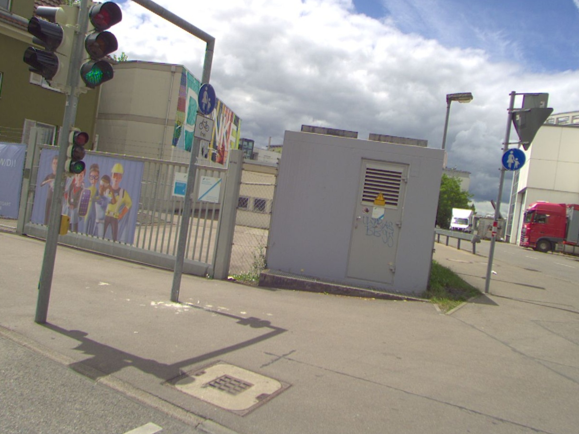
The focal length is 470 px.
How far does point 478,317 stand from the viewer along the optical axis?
7.31 meters

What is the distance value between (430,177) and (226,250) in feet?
13.0

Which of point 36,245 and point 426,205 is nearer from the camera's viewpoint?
point 426,205

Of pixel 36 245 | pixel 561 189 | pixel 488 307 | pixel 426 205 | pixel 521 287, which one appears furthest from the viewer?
pixel 561 189

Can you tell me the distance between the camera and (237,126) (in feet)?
177

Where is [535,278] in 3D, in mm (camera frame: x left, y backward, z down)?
(-6263, -12287, 1506)

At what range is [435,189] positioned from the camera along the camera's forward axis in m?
8.70

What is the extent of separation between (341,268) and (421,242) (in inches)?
60.8

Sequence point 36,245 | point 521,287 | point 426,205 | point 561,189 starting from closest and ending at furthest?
point 426,205, point 36,245, point 521,287, point 561,189

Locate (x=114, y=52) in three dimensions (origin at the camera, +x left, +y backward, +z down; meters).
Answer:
(1.74, -4.60, -1.58)

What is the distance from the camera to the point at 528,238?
1498 inches

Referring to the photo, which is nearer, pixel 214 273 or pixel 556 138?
pixel 214 273

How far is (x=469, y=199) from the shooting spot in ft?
257

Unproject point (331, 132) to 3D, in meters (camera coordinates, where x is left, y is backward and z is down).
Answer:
(-0.82, -9.25, -1.60)

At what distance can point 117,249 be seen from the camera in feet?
31.4

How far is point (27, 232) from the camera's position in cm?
1044

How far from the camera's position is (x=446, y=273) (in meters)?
10.8

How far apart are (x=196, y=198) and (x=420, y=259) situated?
4.30 metres

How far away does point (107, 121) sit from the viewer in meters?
36.3

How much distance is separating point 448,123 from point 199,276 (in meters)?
7.05

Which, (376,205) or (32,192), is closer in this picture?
(376,205)

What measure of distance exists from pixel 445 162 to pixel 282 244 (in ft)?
10.9

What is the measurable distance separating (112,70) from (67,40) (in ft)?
1.61
